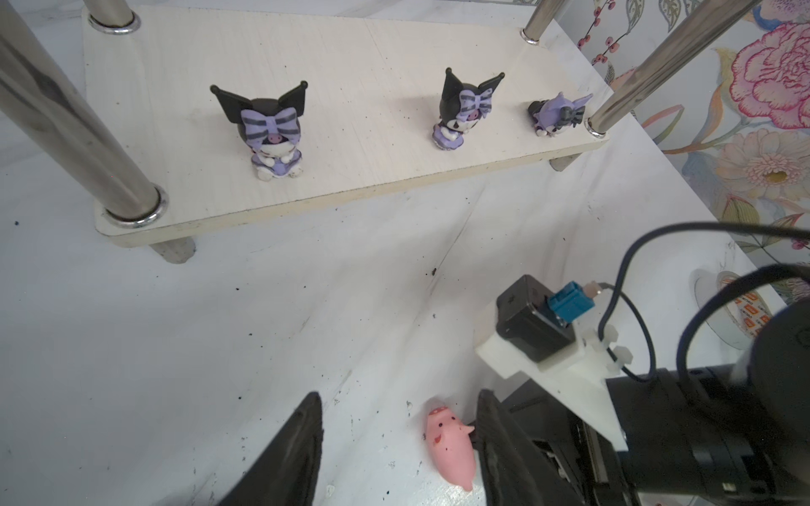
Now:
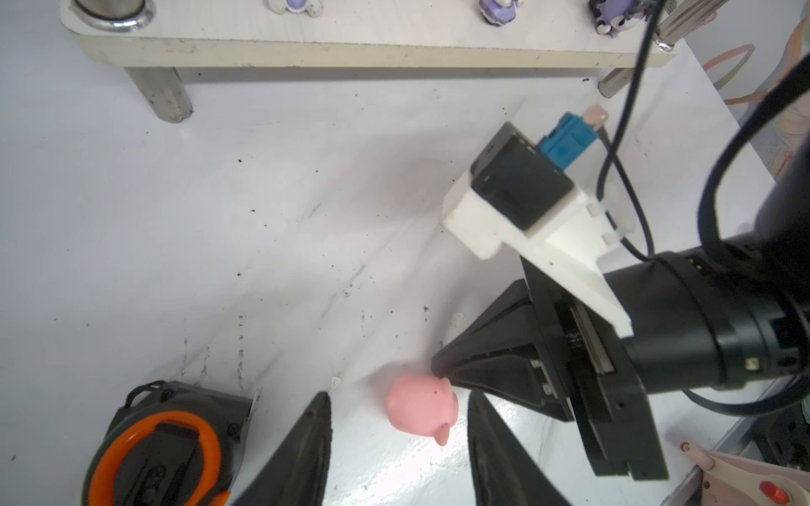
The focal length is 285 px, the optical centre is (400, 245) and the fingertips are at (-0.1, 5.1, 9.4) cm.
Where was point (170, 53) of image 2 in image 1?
[180, 231]
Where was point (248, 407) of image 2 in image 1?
out of view
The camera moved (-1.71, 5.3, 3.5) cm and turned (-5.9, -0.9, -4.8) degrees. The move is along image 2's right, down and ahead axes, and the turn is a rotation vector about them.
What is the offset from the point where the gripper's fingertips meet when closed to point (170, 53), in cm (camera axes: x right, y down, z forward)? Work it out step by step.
Same point in image 1: (180, 231)
Lens distortion: small, but non-square pixels can throw off triangulation
Estimated depth ≈ 14.5 cm
Right of the camera ≈ -11.8 cm
Down from the camera ≈ -9.2 cm
Offset = (right, down, depth) - fingertips = (-11.8, -9.2, 14.5) - (-0.1, 5.1, 9.4) = (-11.7, -14.3, 5.1) cm
If I closed now, would that point be between the fingertips? no
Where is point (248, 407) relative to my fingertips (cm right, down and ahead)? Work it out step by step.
Same point in image 1: out of view, so can't triangulate
Estimated depth ≈ 14.1 cm
Right of the camera ≈ -7.5 cm
Down from the camera ≈ 7.5 cm
Offset = (right, down, depth) - fingertips = (-7.5, 7.5, 14.1) - (-0.1, 5.1, 9.4) = (-7.4, 2.4, 4.7) cm
If I closed now, would that point be between the fingertips? no
